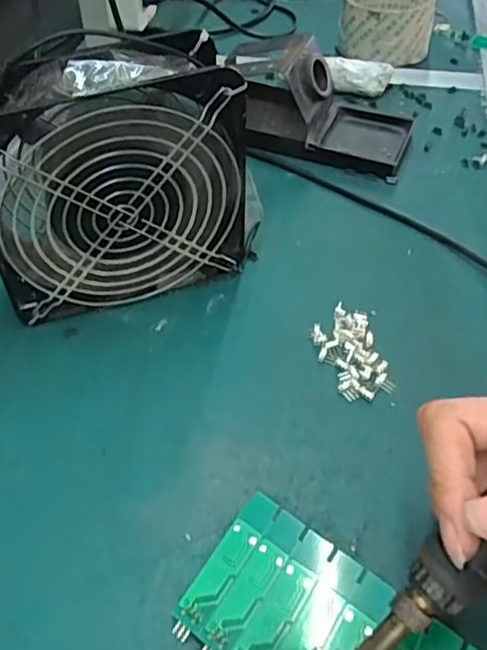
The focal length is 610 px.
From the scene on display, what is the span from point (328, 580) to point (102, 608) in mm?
98

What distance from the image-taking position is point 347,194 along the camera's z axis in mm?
458

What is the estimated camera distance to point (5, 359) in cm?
36.1

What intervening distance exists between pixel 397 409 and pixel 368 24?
1.248ft

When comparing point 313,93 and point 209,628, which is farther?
point 313,93

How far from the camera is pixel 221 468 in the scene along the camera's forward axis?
324 mm

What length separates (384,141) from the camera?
0.492m

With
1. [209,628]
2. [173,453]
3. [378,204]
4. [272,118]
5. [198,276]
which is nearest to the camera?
[209,628]

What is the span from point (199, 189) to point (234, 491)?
0.160 m

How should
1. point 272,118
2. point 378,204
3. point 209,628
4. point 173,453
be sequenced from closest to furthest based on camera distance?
1. point 209,628
2. point 173,453
3. point 378,204
4. point 272,118

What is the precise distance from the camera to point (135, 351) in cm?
37.0

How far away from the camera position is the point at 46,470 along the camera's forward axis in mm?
322

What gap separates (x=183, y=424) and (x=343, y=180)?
0.776 feet

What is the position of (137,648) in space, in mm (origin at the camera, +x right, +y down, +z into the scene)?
(-45, 132, 272)

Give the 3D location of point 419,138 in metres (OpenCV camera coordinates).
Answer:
(0.142, -0.153, 0.498)

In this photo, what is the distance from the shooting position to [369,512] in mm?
312

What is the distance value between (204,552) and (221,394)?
0.283ft

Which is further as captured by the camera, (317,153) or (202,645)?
(317,153)

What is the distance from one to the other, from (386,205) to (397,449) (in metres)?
0.189

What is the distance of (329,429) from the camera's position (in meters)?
0.340

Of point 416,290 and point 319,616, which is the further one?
point 416,290

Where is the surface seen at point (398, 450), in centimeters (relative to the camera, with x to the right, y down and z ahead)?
(7.7, 6.1, 33.3)

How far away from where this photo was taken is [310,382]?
0.359 meters
